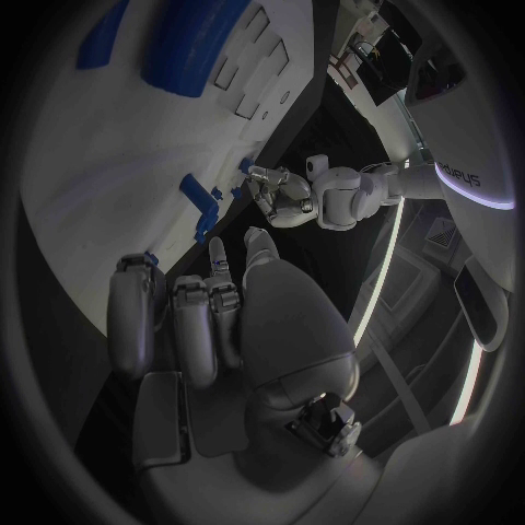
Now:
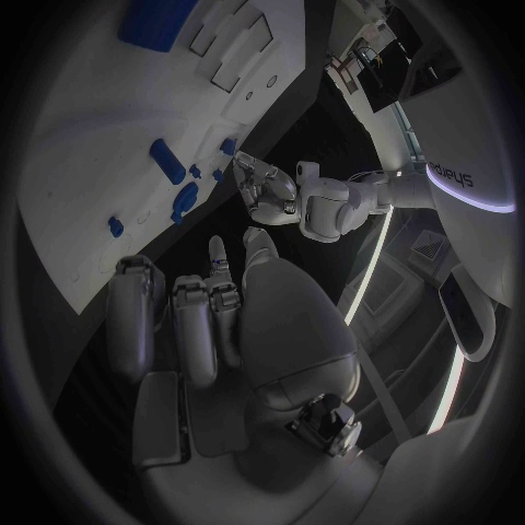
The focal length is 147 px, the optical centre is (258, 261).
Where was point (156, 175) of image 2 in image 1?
[184, 205]
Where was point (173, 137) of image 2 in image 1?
[200, 169]
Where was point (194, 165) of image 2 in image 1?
[215, 188]
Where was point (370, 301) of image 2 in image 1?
[387, 297]
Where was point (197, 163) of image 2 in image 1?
[218, 185]
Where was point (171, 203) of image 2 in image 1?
[194, 226]
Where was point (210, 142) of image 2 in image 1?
[230, 165]
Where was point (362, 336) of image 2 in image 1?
[381, 334]
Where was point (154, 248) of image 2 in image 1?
[179, 267]
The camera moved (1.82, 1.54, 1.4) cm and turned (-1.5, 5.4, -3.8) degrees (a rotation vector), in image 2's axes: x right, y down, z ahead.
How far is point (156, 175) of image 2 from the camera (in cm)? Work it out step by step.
Match in image 1: (184, 205)
Lens distortion: too large to triangulate
Estimated depth ≈ 13.6 cm
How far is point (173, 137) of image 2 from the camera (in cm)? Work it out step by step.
Match in image 1: (200, 169)
Lens distortion: too large to triangulate
Estimated depth ≈ 11.4 cm
